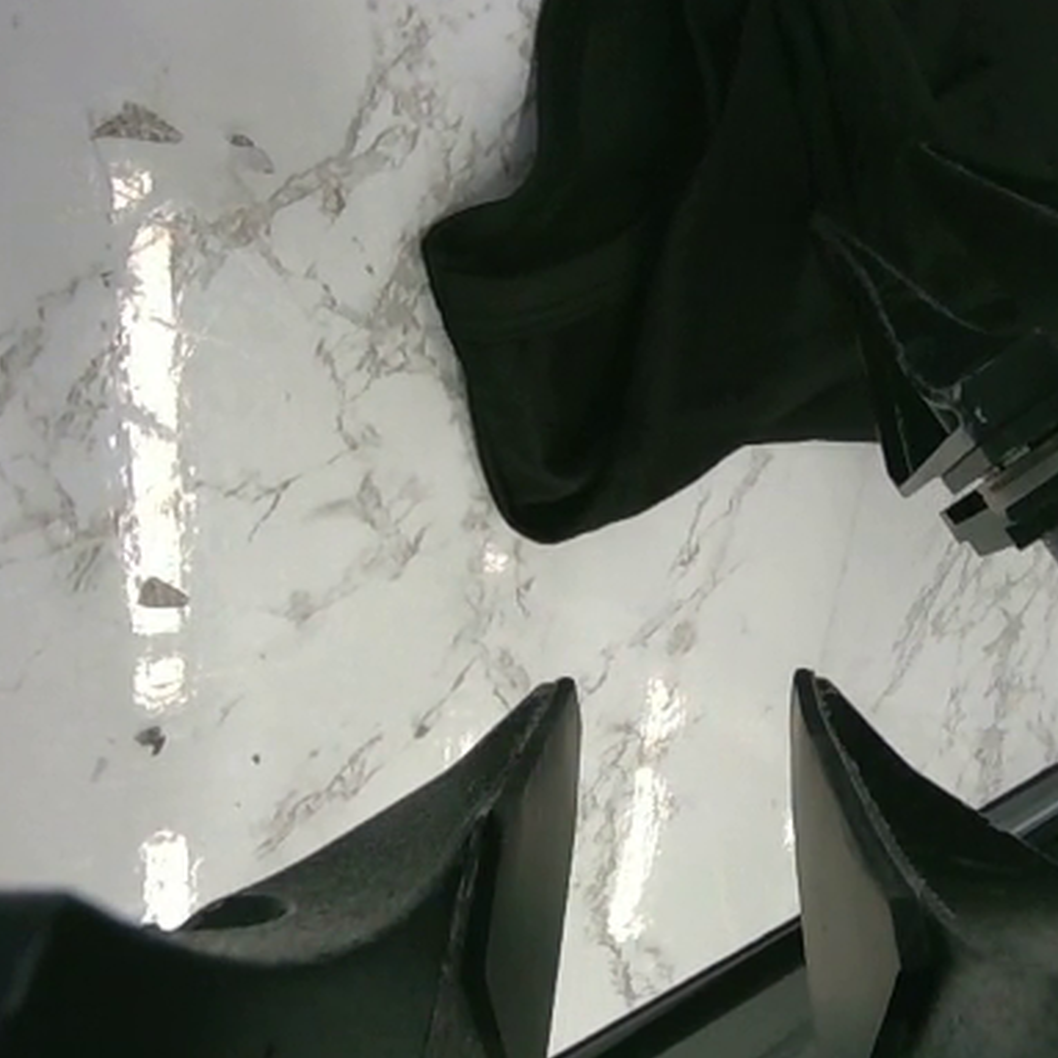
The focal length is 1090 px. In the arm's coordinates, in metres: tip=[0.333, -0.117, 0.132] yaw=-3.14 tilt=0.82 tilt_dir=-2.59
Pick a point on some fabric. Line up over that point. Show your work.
Fabric: pixel (860, 133)
Spot straight below the gripper: (291, 447)
Gap right in the image: about 0.168 m
Gap up in the image: about 0.051 m
Image right, in the arm's axes = (cos(yaw), sin(yaw)) = (cos(-3.14), sin(-3.14)) = (-1.000, -0.002)
Image up, in the arm's axes = (-sin(yaw), cos(yaw)) = (0.002, -1.000)
Move = gap right * image right + gap up * image up = 0.168 * (-1.000, -0.002) + 0.051 * (0.002, -1.000) = (-0.168, -0.051) m
Goal = tip + move = (0.333, -0.117) + (-0.168, -0.051) = (0.165, -0.168) m
Distance to move = sqrt((-0.168)^2 + (-0.051)^2) = 0.176 m
Lined up already (within 0.02 m)? 0.176 >= 0.02, so no
